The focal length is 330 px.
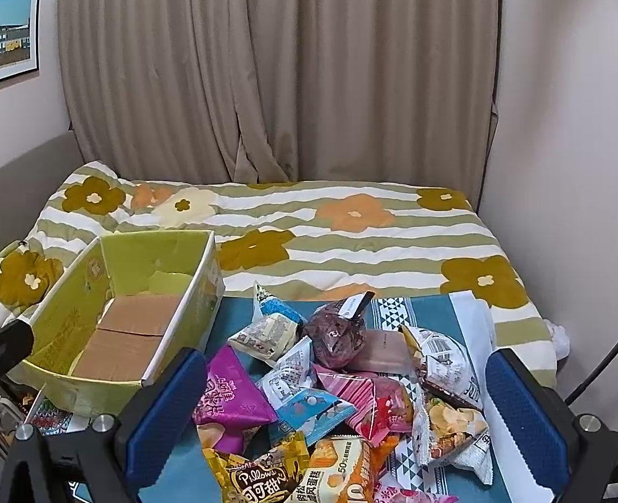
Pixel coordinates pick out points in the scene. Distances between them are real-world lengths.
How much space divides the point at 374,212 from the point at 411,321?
0.73 metres

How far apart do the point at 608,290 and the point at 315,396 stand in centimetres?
77.4

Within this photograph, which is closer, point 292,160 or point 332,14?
point 332,14

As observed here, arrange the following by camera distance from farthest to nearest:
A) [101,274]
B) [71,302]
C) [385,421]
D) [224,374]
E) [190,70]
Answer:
1. [190,70]
2. [101,274]
3. [71,302]
4. [224,374]
5. [385,421]

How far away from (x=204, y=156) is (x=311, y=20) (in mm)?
810

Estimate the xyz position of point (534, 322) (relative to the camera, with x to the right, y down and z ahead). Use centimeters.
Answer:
(54.4, 17.2, 65.4)

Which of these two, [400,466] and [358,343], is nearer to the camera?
[400,466]

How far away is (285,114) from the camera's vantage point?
1348mm

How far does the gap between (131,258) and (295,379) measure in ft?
1.28

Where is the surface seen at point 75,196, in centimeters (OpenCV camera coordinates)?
(-100.6, -23.6, 113.7)

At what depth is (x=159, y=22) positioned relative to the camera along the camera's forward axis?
112.1 centimetres

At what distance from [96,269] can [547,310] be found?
47.45 inches

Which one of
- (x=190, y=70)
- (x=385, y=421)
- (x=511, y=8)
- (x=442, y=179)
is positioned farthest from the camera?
(x=442, y=179)

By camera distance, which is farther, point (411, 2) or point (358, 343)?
point (411, 2)

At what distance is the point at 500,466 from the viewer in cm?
26.1

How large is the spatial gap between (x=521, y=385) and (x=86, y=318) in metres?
0.60

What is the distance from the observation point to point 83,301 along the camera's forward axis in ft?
1.54

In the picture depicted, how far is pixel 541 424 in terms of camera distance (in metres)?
0.07

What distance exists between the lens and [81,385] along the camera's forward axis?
10.91 inches

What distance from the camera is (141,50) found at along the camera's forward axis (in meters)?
1.20

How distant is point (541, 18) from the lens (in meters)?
0.69

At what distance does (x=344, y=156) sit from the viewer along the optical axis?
1.45m

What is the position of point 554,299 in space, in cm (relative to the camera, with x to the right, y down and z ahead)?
(75.5, 14.8, 80.9)
